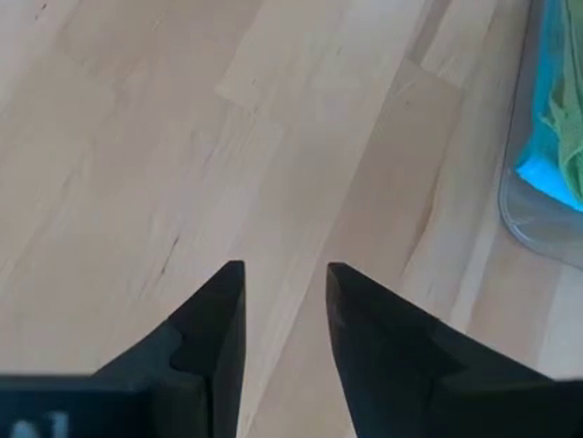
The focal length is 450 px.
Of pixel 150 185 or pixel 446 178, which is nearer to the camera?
pixel 150 185

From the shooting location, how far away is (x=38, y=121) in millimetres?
225

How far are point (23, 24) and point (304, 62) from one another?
0.16m

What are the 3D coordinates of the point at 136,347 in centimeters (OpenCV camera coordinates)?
(-2.3, 1.9, 6.4)

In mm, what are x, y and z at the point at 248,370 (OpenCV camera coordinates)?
(-23, 77, 231)

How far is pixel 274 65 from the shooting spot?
0.27 m

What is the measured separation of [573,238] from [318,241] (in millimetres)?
166

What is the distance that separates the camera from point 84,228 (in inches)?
8.71

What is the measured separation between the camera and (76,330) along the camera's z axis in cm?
21.1

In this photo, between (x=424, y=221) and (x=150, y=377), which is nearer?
(x=150, y=377)

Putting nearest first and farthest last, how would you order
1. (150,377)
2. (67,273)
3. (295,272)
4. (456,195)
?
(150,377) → (67,273) → (295,272) → (456,195)

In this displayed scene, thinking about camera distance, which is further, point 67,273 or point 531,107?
point 531,107

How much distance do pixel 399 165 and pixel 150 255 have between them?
6.08 inches

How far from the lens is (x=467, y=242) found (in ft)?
0.93

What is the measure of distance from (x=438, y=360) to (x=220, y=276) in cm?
4.6

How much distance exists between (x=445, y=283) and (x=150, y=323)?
167 mm

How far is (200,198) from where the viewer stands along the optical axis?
0.794 ft

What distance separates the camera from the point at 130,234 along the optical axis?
8.96 inches

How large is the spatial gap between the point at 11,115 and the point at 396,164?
217 millimetres

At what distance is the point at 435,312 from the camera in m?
0.27

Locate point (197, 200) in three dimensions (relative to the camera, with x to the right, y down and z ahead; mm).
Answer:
(-51, -10, 241)

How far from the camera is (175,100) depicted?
9.80 inches

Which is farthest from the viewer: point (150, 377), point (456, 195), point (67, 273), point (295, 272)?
point (456, 195)
